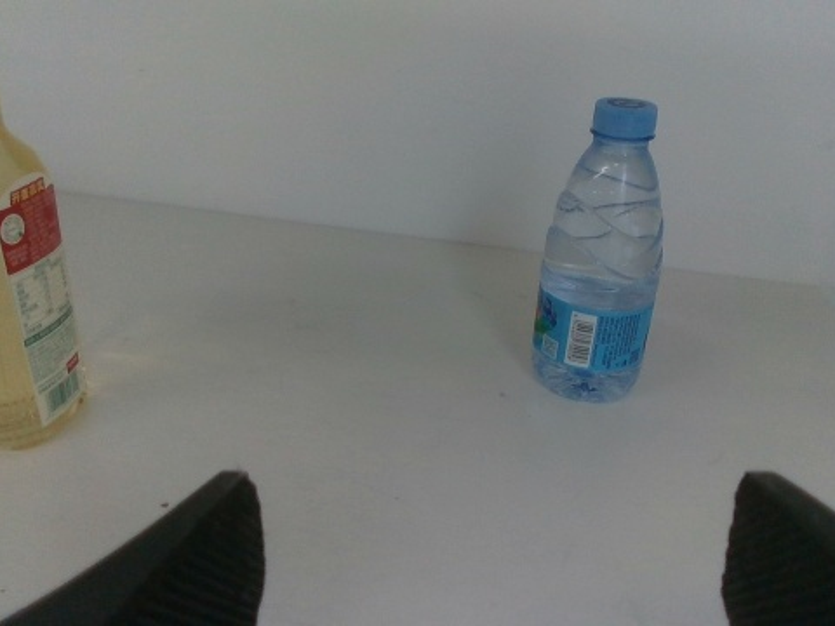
Should the camera pan left to bring the blue cap at x=623, y=113 to the centre of the shot?
A. no
B. yes
A
If pixel rows were numbered from the bottom of the photo upward, which of the bottle at x=604, y=253 or the blue cap at x=623, y=113 would sit on a lower-numbered row?
A. the blue cap
B. the bottle
B
As the wrist camera sees it, which direction, right or left, takes the gripper away from contact with the blue cap at x=623, y=113?
A. right
B. left
B
